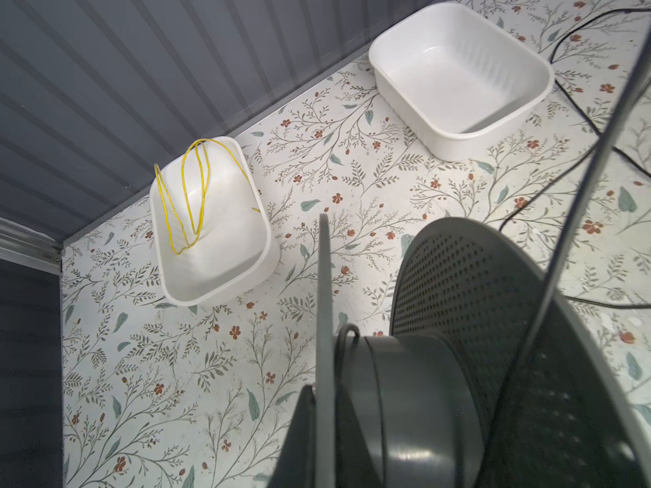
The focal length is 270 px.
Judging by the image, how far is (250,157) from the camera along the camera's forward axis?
0.502 m

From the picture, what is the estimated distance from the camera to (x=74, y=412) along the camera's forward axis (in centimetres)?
39.4

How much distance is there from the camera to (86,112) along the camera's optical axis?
0.433 m

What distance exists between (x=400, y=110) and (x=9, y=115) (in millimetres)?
576

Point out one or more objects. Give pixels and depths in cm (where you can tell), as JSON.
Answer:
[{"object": "hub", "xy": [417, 401]}, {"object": "perforated flange", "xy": [480, 295], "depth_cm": 10.9}]

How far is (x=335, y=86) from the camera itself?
0.517 m

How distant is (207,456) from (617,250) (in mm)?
527

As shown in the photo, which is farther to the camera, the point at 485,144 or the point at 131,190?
the point at 131,190

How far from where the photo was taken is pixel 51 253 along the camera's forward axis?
0.553 meters

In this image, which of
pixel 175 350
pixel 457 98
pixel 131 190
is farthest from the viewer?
pixel 131 190

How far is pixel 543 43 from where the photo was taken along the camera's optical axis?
43.9cm

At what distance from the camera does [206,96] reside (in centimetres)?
50.1

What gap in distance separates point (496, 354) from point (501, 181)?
13.58 inches

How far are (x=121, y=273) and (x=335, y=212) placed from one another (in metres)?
0.385

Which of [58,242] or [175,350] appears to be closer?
[175,350]

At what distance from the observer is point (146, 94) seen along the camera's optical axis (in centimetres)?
45.5

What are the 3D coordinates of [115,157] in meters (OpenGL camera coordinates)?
(-0.390, 0.149, -0.504)

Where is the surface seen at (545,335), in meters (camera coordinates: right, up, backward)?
(0.063, -0.024, -0.079)
